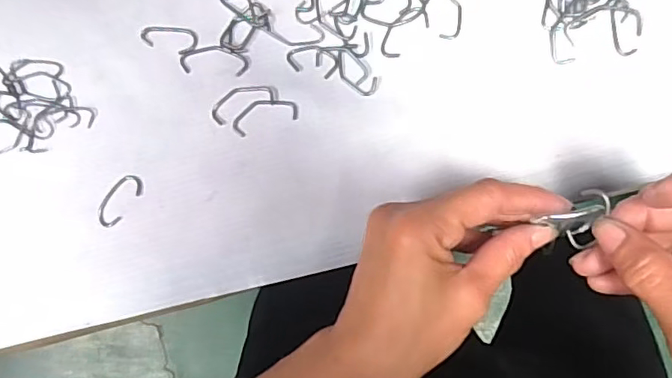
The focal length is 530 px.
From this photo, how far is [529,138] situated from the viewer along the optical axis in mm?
309

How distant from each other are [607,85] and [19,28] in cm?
36.0

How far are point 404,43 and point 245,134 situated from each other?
0.361ft

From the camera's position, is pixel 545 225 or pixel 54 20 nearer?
pixel 545 225

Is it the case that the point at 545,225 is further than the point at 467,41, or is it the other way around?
the point at 467,41

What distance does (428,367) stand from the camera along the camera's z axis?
0.784ft

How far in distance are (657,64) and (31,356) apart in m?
1.26

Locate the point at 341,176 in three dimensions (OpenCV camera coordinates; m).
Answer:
(0.003, -0.007, 0.312)

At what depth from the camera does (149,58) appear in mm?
330

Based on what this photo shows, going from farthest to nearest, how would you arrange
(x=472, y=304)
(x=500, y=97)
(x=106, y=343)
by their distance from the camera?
(x=106, y=343) > (x=500, y=97) > (x=472, y=304)

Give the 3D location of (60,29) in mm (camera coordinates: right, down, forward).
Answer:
(-172, -100, 332)

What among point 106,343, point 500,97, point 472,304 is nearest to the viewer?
point 472,304

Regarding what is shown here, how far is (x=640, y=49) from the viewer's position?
1.003ft

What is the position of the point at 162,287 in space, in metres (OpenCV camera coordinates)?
(-0.104, 0.059, 0.319)

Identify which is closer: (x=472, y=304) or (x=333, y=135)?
(x=472, y=304)

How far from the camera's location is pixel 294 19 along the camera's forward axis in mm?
325

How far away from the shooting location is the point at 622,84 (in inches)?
12.08

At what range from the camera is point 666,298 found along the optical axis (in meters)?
0.21

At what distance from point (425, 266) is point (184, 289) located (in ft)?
0.52

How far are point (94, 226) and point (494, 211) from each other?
9.46 inches

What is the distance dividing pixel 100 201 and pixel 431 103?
211 mm

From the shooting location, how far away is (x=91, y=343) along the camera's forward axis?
1148 millimetres

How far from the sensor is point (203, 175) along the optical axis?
320 mm
